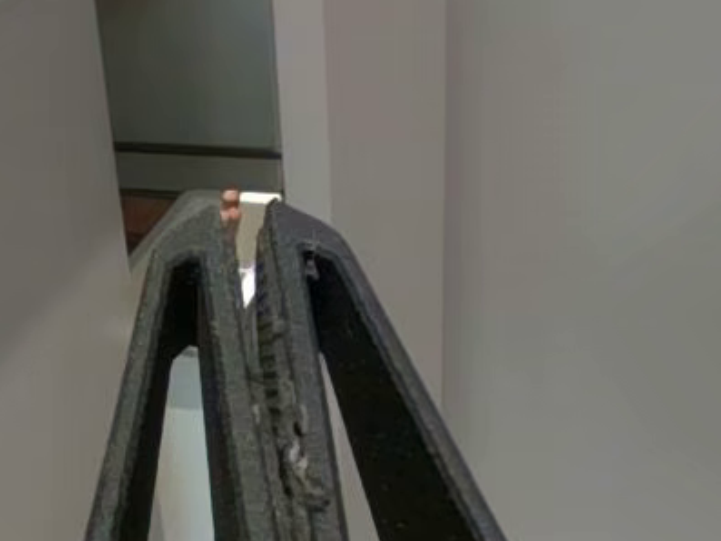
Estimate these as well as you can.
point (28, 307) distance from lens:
42.4 centimetres
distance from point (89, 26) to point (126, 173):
35.1 centimetres
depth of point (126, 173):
80.2 centimetres
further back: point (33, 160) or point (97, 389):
point (97, 389)
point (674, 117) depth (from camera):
81.2 centimetres
